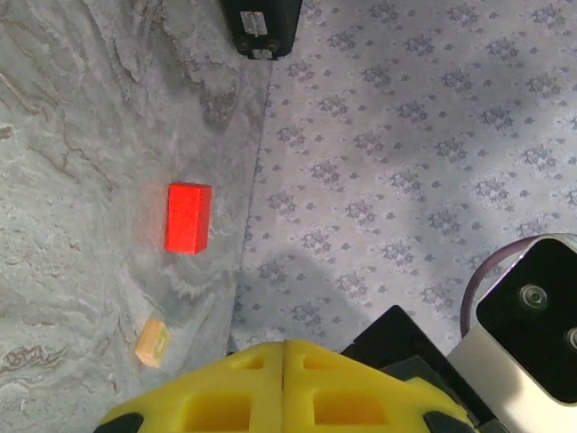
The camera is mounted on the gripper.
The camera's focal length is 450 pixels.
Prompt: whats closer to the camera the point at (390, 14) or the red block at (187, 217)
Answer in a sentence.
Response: That would be the red block at (187, 217).

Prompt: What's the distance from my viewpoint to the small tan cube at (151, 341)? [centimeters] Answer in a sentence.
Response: That's 37.2 cm.

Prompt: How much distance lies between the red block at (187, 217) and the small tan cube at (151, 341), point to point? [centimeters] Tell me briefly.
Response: 10.7 cm or so.

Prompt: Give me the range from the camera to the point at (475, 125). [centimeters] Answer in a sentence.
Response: The point at (475, 125) sits about 71.4 cm away.

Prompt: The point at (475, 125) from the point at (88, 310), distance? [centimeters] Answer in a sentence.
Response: That's roughly 63.5 cm.

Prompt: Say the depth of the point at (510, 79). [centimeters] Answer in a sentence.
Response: It's 71.3 cm away.

